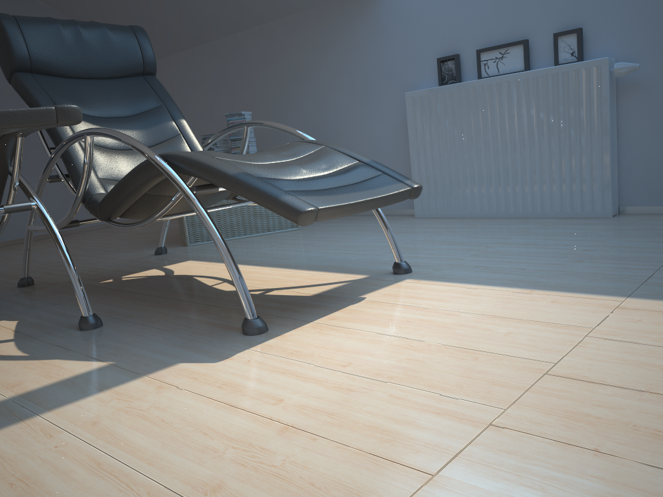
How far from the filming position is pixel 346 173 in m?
1.98

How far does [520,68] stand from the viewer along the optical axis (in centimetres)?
318

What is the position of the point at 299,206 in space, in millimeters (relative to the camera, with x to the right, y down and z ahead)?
(-89, -116, 1591)

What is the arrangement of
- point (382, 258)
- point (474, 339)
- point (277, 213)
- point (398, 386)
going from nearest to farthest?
point (398, 386) → point (474, 339) → point (277, 213) → point (382, 258)

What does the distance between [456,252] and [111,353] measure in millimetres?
1497

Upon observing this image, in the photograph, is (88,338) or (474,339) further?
(88,338)

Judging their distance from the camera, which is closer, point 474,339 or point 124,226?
point 474,339

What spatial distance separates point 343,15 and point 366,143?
2.91ft

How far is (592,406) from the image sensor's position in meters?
1.03

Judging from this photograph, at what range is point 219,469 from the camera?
96cm

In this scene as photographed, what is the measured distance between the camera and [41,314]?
2199 mm

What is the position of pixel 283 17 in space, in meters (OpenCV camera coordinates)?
(-0.36, -1.73, 4.31)

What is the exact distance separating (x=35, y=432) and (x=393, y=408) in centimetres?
73

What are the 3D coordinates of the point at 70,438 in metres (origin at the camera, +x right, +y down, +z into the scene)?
(-0.51, 0.37, 1.13)

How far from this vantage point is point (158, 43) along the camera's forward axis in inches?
202

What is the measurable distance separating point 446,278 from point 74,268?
4.23ft

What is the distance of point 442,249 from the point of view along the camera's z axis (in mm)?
2610

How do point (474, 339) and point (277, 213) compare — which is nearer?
point (474, 339)

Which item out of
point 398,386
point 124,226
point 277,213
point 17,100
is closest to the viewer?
point 398,386

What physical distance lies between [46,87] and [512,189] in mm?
2434

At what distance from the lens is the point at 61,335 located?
1871mm

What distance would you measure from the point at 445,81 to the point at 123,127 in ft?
6.26

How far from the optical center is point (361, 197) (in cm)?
179
